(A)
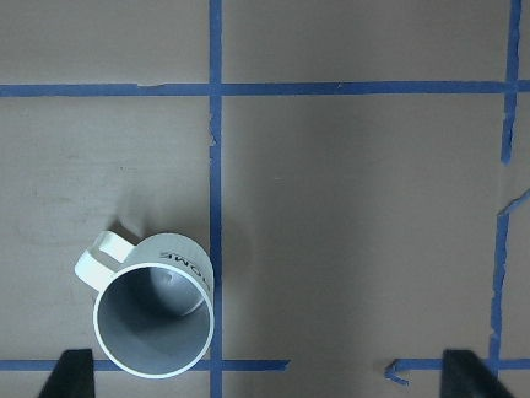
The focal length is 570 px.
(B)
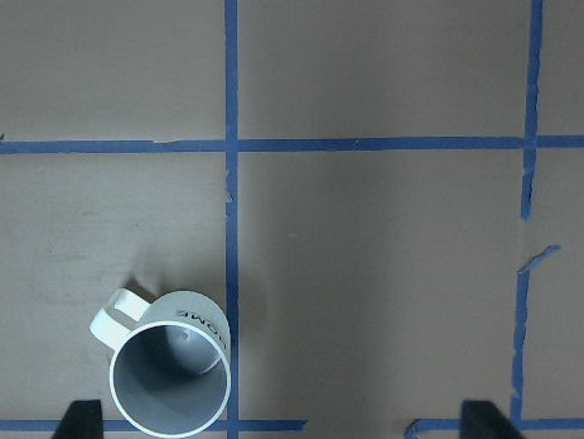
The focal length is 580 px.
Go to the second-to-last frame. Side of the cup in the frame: left.
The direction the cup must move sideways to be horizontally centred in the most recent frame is right.
